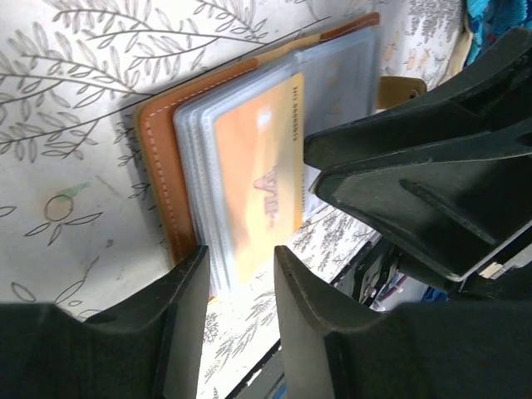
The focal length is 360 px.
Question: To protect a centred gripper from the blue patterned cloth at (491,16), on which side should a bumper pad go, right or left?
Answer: Right

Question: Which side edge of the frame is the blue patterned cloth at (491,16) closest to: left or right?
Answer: Right

